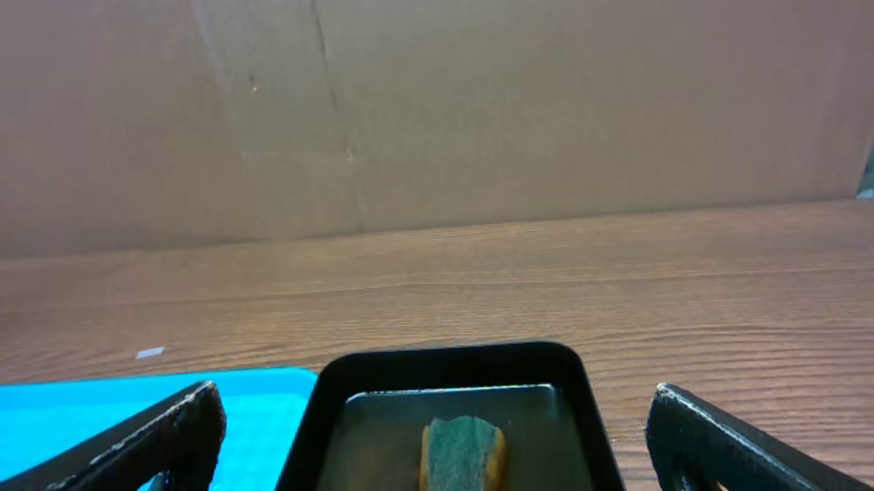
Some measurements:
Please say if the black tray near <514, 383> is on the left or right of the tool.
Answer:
right
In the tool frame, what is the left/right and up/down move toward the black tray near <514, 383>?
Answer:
6.1 cm to the right, 16.8 cm down
